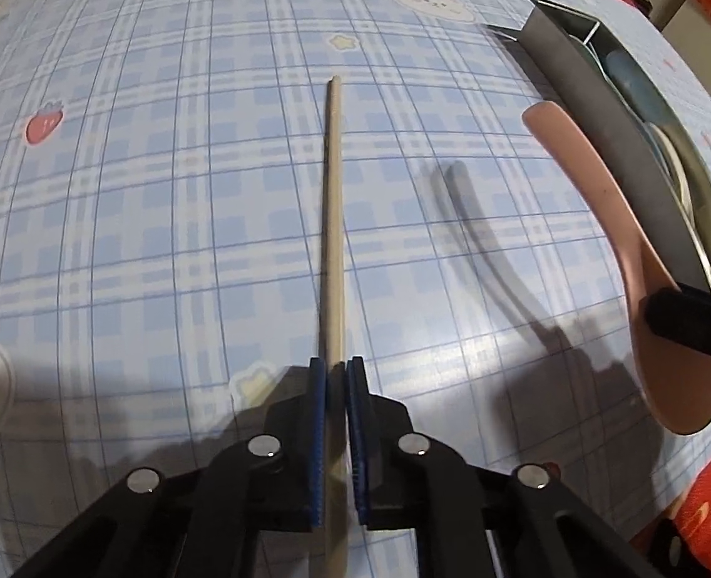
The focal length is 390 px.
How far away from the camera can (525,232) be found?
16.9 centimetres

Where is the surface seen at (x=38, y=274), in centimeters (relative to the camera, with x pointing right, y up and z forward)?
(-12.8, 0.5, 11.8)

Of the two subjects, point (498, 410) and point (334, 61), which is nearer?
point (498, 410)

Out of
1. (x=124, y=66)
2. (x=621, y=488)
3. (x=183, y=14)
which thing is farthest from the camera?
(x=183, y=14)

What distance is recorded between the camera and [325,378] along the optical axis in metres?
0.12

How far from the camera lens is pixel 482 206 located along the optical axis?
0.17 metres

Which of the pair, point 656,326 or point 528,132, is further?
point 528,132

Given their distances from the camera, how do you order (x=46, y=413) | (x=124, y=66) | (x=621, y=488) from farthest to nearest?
1. (x=124, y=66)
2. (x=621, y=488)
3. (x=46, y=413)

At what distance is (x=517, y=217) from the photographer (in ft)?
0.56

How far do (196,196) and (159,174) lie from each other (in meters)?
0.02

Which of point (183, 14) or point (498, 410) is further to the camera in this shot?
point (183, 14)

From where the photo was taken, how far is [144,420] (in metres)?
0.11

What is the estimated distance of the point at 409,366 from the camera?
13.8 cm

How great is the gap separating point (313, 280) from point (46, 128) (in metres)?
0.16

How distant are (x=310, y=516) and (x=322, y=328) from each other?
7.6 cm

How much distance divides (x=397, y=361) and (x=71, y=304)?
12.6 cm

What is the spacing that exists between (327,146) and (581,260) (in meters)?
0.14

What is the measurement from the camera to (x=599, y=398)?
0.492 ft

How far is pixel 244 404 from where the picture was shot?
0.12m

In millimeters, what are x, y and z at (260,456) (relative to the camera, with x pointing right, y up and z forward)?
(-20, -37, 76)

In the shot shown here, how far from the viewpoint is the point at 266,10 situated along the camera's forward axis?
0.19 meters

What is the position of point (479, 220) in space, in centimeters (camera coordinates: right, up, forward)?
(5.6, 3.0, 16.5)

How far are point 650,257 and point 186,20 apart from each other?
269 millimetres
